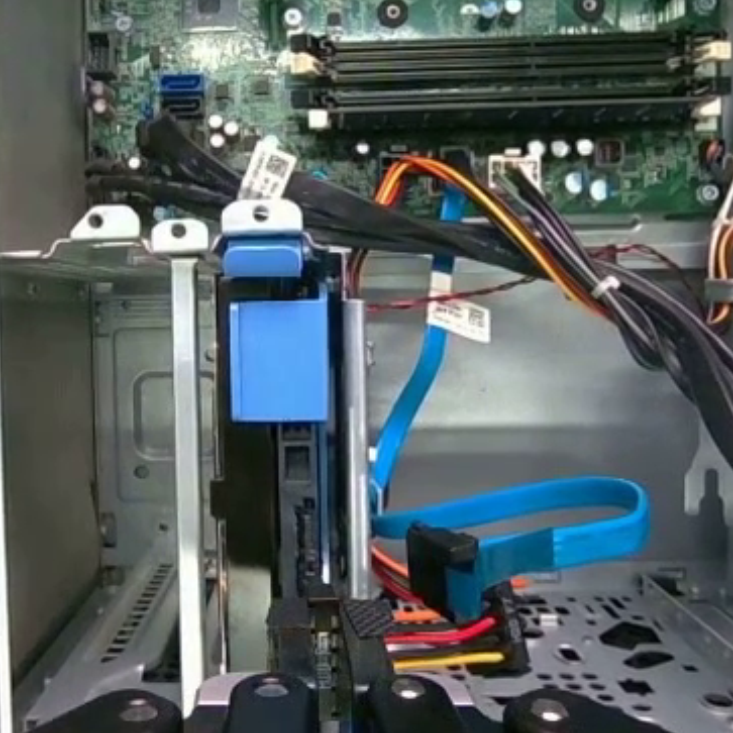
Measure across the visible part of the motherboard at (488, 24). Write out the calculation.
Real size ~ 24.5 cm
Endpoints: (89, 24), (721, 24)
Size in pixels = 721 - 89 = 632 px
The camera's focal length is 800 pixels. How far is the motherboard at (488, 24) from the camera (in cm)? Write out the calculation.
Depth = focal length * real size / size in pixels = 800 * 24.5 / 632 = 31.0 cm
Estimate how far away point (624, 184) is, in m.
0.308
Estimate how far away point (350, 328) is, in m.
0.185
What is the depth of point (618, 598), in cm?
31.4
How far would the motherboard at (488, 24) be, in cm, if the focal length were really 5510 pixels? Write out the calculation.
Depth = focal length * real size / size in pixels = 5510 * 24.5 / 632 = 213.6 cm
